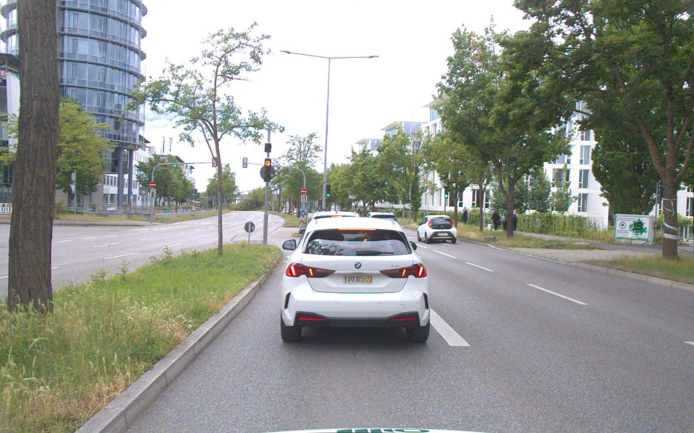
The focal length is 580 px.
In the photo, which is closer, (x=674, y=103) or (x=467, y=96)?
(x=674, y=103)

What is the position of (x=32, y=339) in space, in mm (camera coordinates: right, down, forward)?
(-2787, 1052, 5081)

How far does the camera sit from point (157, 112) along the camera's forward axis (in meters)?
15.9

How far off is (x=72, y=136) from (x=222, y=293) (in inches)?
1789

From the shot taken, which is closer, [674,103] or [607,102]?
[674,103]

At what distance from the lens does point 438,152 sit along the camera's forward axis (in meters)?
38.3

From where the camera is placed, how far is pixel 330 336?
6417 millimetres

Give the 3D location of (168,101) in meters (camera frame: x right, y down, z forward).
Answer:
(-4.93, -2.84, 15.63)

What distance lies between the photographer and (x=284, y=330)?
25.6ft

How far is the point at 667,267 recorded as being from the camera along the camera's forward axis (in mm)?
14660

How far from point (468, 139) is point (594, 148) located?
7.57m

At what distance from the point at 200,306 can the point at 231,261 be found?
21.3 ft

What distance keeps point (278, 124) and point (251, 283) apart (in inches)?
218

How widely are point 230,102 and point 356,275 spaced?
1024 centimetres

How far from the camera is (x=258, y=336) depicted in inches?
286

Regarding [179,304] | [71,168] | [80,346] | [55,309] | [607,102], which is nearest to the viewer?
[80,346]

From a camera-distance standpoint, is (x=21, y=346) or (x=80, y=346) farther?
(x=80, y=346)

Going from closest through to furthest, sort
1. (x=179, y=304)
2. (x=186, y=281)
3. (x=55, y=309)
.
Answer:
(x=55, y=309) < (x=179, y=304) < (x=186, y=281)

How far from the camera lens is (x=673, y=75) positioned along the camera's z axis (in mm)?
17903

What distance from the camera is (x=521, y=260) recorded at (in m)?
20.0

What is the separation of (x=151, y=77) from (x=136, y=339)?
11.2 metres

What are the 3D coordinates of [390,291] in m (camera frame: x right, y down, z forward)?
(0.42, 0.84, 6.49)

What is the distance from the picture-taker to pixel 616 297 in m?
11.2
